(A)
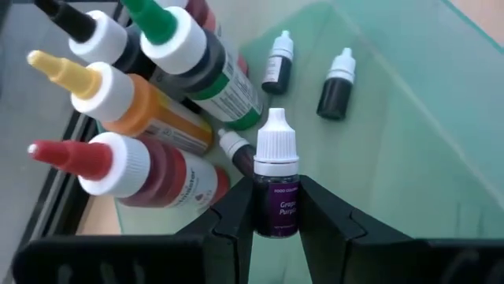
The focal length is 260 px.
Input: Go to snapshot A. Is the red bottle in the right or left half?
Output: left
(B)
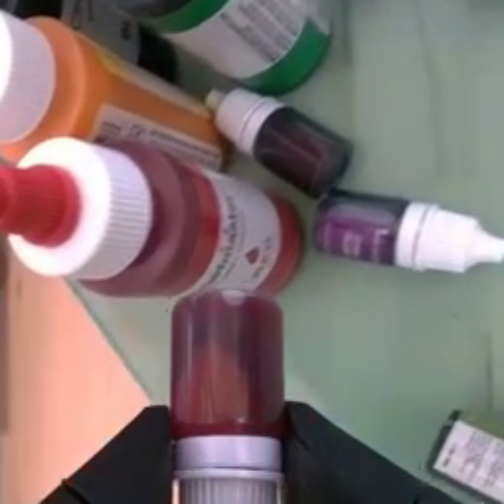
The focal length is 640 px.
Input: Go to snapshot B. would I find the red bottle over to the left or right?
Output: left
